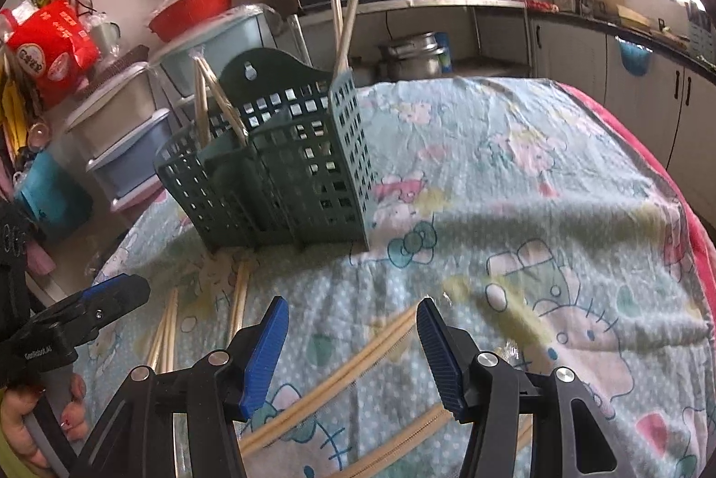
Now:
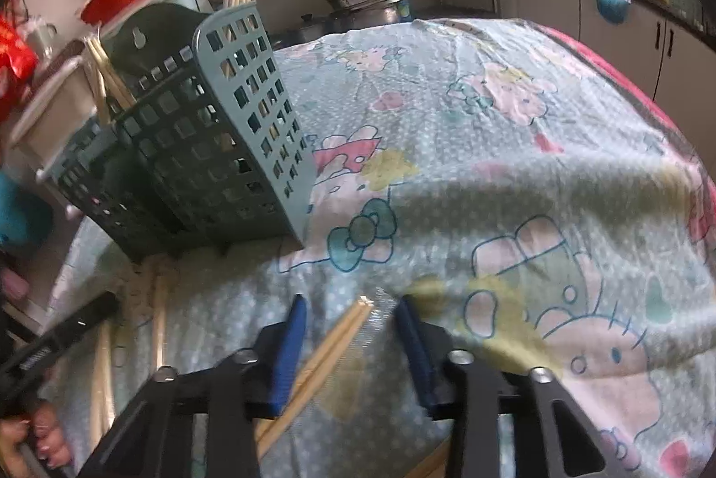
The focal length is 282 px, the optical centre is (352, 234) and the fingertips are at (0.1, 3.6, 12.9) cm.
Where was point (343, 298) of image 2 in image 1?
[398, 284]
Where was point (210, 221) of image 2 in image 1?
[297, 223]
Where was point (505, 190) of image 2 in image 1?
[512, 221]
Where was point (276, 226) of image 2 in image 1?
[352, 232]
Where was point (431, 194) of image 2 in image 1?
[461, 221]
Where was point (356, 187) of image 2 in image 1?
[409, 213]
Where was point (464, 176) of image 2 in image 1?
[484, 210]
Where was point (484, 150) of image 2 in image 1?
[501, 194]
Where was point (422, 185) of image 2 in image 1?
[456, 214]
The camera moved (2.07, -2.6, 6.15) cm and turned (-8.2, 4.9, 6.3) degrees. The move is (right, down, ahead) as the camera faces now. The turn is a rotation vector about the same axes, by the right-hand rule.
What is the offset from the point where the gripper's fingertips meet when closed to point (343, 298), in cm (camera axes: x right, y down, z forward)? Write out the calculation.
In image 1: (398, 284)
Lens distortion: small
Without the rotation = (398, 284) rotated by (8.2, -4.9, -6.3) degrees = (376, 239)
Disparity in y = 239 - 298 = -59 px
Pixels from centre = 239 - 234 = 5 px
Depth = (focal length × move down - pixels from centre × move ahead) / disparity = (282 × (-2.6) - 5 × 6.15) / (-59) = (-733.2 - 30.75) / (-59) = -763.95 / (-59) = 12.9 cm
Right of the camera = (x - centre x) × depth / focal length = (343 - 352) × 12.9 / 282 = -0.4 cm
Down from the camera = (y - centre y) × depth / focal length = (298 - 234) × 12.9 / 282 = 2.9 cm
Offset = (right, down, depth) - fingertips = (-0.4, 2.9, 12.9) - (0.1, 3.6, 12.9) = (-0.5, -0.7, 0.0) cm
Would the fingertips close on that exact spot? yes
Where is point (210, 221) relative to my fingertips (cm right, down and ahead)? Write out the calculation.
In image 1: (297, 223)
Lens distortion: too large to triangulate
Depth ≈ 15.0 cm
Right of the camera ≈ -8.3 cm
Down from the camera ≈ -0.8 cm
Offset = (right, down, depth) - fingertips = (-8.3, -0.8, 15.0) - (0.1, 3.6, 12.9) = (-8.4, -4.4, 2.1) cm
Would the fingertips close on that exact spot? no
